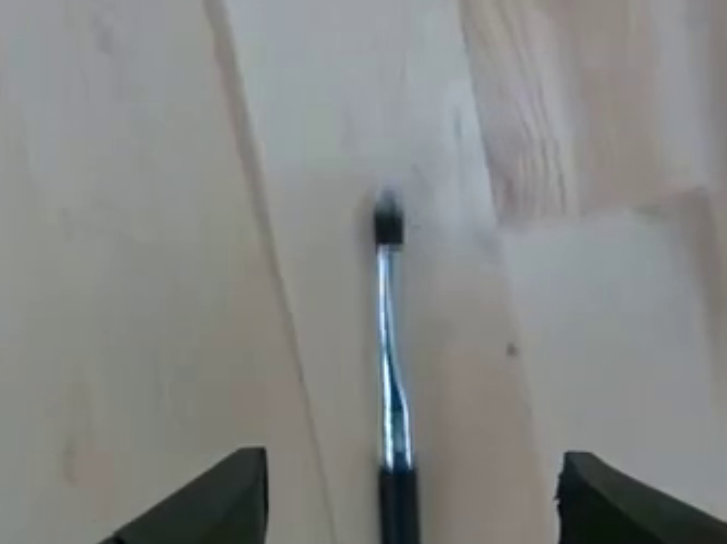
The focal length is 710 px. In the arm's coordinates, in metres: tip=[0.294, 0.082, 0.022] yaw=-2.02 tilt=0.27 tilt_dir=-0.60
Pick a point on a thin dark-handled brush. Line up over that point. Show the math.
Thin dark-handled brush: pixel (391, 400)
Spot straight below the gripper: (385, 433)
Offset right in the image ~ 0.001 m
Offset up in the image ~ 0.007 m
Image right, in the arm's axes = (cos(yaw), sin(yaw)) = (cos(-2.02), sin(-2.02)) = (-0.434, -0.901)
Image up, in the arm's axes = (-sin(yaw), cos(yaw)) = (0.901, -0.434)
Move = offset right * image right + offset up * image up = 0.001 * (-0.434, -0.901) + 0.007 * (0.901, -0.434) = (0.006, -0.004) m
New position = tip + move = (0.294, 0.082) + (0.006, -0.004) = (0.300, 0.078) m
Distance to move = sqrt(0.006**2 + (-0.004)**2) = 0.007 m
Lined up before the move (within 0.02 m)? 0.007 < 0.02, so yes
